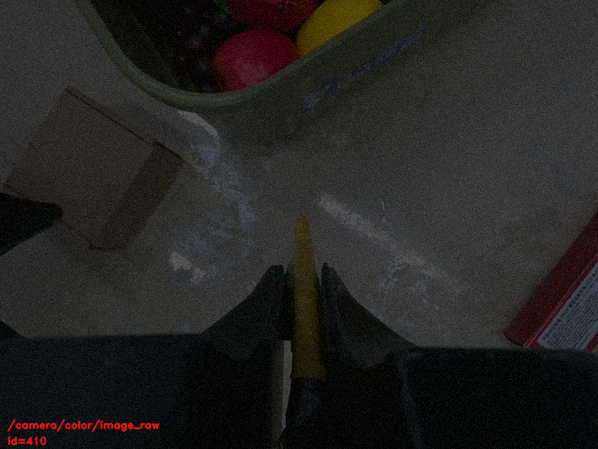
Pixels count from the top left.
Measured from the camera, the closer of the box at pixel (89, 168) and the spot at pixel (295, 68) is the spot at pixel (295, 68).
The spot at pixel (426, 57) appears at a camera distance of 14.7 in.
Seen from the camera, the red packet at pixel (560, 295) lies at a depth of 12.7 in.
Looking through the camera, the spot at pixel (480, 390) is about 1.2 in away.
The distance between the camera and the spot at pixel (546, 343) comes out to 12.5 in.
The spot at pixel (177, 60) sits 12.8 in from the camera.
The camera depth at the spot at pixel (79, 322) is 15.1 in.
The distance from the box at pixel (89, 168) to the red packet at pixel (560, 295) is 17.1 in.
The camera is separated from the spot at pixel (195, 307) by 14.9 in.
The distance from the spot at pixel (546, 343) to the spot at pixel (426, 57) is 11.6 in.
